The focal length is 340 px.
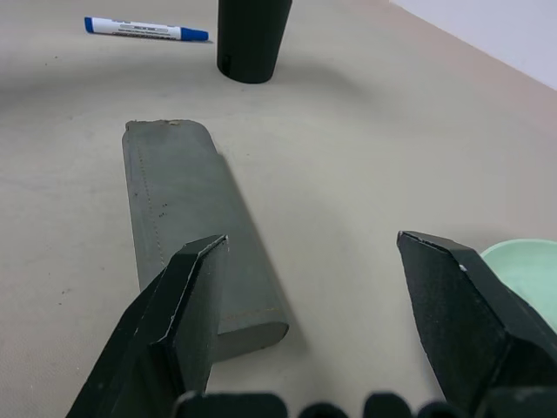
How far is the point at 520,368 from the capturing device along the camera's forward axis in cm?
6.0

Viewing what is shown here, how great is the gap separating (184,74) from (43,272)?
0.22 m

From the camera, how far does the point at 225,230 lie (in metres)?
0.17

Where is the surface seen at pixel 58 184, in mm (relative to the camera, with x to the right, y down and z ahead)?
(-128, -15, 203)

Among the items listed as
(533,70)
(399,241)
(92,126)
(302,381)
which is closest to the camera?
(399,241)

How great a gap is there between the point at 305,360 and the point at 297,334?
0.01 meters

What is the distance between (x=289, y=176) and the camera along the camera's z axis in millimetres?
249

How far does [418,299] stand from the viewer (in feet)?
0.29

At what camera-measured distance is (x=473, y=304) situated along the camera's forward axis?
6.7 centimetres

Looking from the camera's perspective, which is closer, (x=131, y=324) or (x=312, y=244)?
(x=131, y=324)

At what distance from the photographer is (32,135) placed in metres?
0.23

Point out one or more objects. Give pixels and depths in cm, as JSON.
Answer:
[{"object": "marker", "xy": [145, 29], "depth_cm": 35.3}]

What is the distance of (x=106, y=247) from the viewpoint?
182 mm

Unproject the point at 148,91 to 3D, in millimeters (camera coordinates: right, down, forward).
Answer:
(-106, -99, 288)

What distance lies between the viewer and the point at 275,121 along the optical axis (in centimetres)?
29.6

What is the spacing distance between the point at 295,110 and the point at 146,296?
0.27 metres

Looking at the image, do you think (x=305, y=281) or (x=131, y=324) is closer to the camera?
(x=131, y=324)
